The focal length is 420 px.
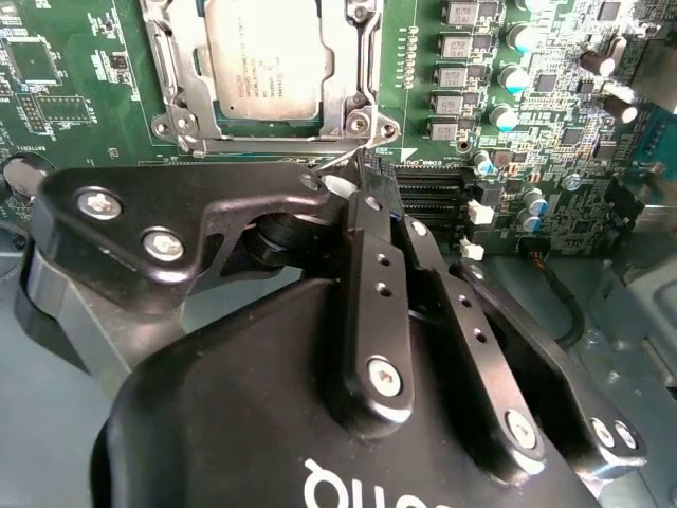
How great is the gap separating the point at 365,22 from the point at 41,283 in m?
0.133

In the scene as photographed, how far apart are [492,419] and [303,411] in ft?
0.107

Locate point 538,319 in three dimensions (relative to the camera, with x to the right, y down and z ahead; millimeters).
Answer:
(88, 29, 181)

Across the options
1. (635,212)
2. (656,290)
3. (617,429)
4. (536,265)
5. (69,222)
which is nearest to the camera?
(69,222)

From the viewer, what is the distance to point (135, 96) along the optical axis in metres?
0.171

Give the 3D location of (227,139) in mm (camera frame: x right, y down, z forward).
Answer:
(-45, -48, 176)

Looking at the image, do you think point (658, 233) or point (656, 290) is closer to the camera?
point (656, 290)

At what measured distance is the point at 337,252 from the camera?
10.9cm

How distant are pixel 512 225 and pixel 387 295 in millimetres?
137

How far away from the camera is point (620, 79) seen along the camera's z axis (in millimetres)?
160

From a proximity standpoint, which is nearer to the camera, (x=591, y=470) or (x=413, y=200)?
(x=591, y=470)

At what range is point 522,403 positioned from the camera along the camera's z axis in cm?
7.9

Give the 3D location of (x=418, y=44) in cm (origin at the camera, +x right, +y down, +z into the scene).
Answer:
(3.1, -7.7, 15.5)

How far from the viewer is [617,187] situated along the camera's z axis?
7.17 inches

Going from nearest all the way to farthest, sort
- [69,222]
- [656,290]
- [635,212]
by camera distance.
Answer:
[69,222] < [656,290] < [635,212]

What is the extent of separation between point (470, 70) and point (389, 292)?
0.112m

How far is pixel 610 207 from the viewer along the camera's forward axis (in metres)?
0.194

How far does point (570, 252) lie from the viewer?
211mm

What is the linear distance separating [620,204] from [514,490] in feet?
0.513

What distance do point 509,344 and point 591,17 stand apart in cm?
12.3

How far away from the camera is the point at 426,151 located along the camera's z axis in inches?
7.13

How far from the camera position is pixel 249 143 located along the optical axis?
181mm
